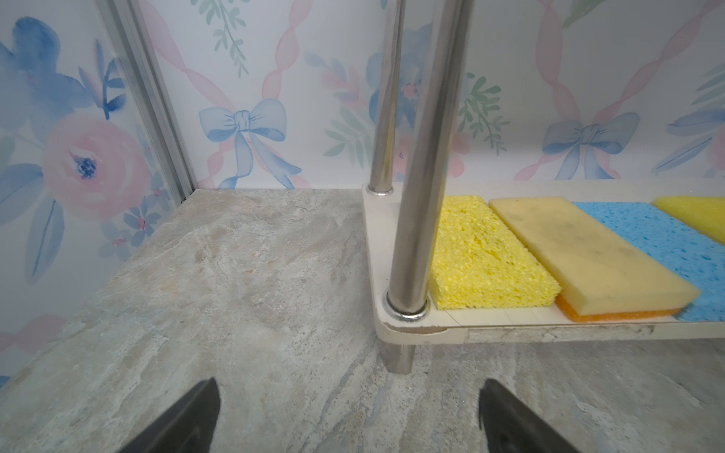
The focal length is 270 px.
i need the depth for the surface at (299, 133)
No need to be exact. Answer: About 46 centimetres
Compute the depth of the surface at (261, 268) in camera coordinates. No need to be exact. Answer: About 30 centimetres
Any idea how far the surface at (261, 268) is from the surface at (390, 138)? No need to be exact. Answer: About 19 centimetres
